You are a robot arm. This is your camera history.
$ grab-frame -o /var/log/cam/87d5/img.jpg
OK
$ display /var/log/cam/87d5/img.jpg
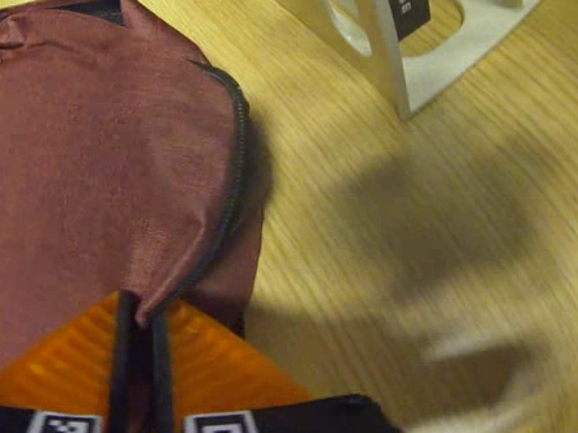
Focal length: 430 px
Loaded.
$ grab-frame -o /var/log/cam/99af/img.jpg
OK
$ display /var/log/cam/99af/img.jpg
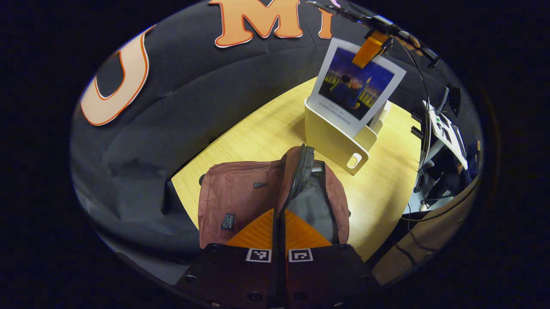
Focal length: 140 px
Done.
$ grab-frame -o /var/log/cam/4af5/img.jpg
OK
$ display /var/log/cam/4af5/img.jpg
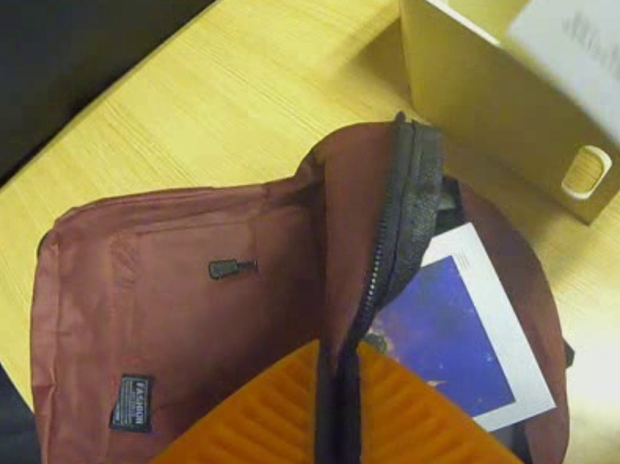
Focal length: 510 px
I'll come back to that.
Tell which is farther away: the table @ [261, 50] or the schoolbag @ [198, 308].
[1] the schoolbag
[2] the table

[2]

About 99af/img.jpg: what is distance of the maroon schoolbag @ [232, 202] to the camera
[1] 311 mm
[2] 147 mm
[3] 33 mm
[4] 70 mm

[1]

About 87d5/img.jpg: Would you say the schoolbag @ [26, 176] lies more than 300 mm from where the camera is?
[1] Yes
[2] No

[2]

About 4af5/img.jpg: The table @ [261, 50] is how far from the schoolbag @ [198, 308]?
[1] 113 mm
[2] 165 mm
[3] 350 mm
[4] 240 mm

[3]

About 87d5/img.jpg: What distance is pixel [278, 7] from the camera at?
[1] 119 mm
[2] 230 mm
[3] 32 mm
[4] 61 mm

[2]

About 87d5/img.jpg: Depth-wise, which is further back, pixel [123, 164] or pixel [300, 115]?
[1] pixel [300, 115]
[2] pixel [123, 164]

[1]

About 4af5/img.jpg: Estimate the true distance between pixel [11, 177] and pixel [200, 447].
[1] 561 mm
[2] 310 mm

[1]

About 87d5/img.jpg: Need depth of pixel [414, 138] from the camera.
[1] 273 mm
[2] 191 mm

[2]

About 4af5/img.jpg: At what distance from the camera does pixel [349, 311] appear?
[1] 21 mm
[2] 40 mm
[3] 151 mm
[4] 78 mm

[3]

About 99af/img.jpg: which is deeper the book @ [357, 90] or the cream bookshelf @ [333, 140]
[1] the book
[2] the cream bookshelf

[2]

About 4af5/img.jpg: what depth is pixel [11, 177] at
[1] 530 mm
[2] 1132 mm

[1]

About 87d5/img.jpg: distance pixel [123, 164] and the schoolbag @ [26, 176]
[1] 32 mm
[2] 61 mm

[2]

